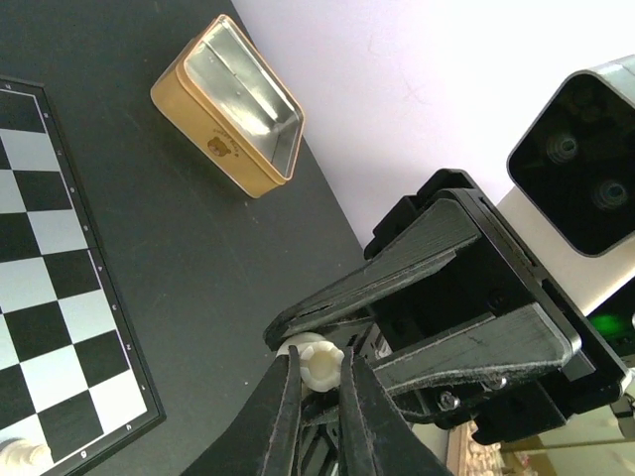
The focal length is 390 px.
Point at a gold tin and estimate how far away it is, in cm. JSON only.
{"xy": [219, 91], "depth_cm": 53.5}
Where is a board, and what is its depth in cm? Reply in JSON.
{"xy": [77, 392], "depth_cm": 25.0}
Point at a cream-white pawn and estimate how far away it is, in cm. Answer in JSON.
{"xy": [23, 456], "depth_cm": 20.7}
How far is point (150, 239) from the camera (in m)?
0.357
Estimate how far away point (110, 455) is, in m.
0.253
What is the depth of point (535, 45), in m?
0.586
